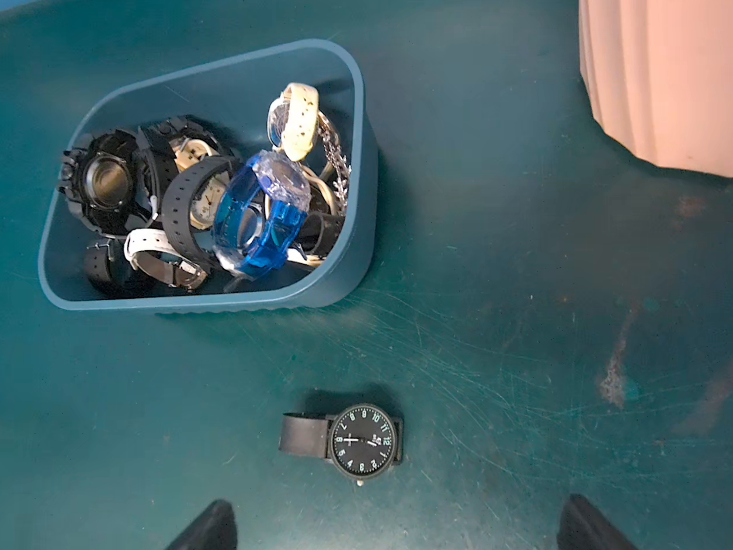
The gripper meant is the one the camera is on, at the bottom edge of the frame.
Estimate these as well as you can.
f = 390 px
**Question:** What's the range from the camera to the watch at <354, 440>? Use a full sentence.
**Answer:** From the lens, the watch at <354, 440> is about 23.2 cm away.

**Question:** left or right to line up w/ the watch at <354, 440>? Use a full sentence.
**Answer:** The watch at <354, 440> lies to the gripper's left.

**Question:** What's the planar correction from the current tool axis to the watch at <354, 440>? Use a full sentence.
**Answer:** In the gripper frame, pointing the fingers straight at the watch at <354, 440> calls for a shift of 2.0 cm left and 8.1 cm down.

